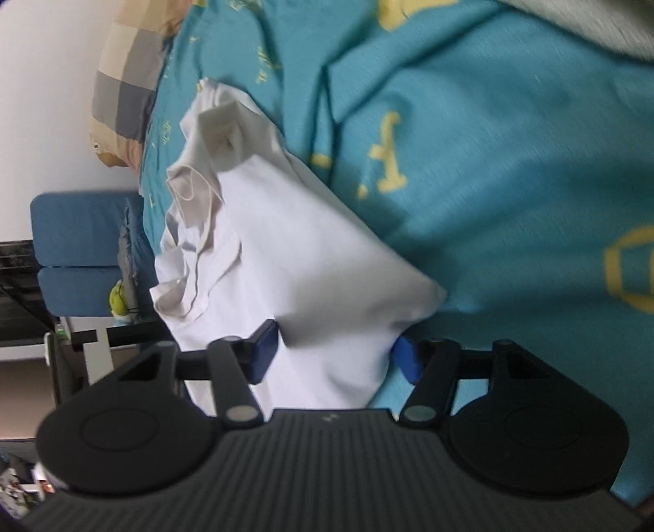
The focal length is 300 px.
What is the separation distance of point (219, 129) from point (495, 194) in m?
0.172

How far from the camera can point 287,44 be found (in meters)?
0.224

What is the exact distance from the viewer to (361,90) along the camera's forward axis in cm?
15.9

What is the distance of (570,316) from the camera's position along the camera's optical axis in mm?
86

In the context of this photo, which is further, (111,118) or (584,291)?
(111,118)

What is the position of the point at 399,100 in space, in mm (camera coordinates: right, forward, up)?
(36, 145, 84)

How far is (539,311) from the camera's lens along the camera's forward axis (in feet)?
0.314

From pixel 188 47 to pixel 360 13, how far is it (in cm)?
48.4

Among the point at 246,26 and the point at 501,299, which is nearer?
the point at 501,299

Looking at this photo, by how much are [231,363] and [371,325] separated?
2.38 inches

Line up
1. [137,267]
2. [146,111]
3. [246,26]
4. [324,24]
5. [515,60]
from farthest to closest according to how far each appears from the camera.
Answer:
[137,267]
[146,111]
[246,26]
[324,24]
[515,60]

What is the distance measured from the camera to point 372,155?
157 millimetres

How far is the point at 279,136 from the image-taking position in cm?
18.6

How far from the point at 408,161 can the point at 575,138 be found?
0.267 feet

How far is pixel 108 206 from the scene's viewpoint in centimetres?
105.9

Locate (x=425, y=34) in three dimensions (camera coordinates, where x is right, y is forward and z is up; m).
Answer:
(0.052, 0.128, 0.122)

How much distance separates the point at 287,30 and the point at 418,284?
26.9 cm

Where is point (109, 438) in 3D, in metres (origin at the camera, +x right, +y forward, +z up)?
(-0.044, 0.039, -0.036)

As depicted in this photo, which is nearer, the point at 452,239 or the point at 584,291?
the point at 584,291

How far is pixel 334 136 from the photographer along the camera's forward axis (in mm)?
180

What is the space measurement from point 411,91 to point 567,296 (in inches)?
4.81

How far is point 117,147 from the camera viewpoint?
758 mm

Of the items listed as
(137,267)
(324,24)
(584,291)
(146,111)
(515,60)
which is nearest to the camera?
(584,291)
